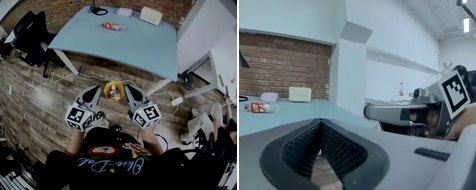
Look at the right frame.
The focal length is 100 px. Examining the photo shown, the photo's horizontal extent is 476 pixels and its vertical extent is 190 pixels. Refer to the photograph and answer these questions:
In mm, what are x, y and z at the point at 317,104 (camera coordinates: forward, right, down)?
(914, -350, 95)

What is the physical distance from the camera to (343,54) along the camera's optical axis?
3.613ft

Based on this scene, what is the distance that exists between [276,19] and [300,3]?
1.144ft

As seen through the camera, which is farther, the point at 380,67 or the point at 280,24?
the point at 380,67

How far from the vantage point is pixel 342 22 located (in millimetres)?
957

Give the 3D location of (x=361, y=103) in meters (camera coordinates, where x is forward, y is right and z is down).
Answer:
(1.354, 0.048, 0.098)

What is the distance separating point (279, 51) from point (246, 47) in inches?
14.25

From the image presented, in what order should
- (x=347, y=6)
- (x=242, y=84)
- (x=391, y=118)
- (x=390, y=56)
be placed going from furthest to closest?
(x=390, y=56) > (x=347, y=6) > (x=242, y=84) > (x=391, y=118)

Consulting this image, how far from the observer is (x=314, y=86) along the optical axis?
112.8 centimetres

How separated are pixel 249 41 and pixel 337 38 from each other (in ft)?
3.203

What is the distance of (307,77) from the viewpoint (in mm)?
1053

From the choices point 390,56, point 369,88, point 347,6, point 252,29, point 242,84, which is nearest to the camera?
point 252,29

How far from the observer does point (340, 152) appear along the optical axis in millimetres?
85

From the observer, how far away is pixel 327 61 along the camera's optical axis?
118.1cm

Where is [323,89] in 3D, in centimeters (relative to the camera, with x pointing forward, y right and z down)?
(120.6, -40.0, -6.1)

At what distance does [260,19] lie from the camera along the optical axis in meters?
0.509

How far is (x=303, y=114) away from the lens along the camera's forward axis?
61.3 cm

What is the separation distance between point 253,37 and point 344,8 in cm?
105.2

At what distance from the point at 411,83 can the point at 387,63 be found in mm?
1132

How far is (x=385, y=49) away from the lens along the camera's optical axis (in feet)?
5.454

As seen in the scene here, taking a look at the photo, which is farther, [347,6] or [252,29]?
[347,6]

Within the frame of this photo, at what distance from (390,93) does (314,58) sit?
1.559m
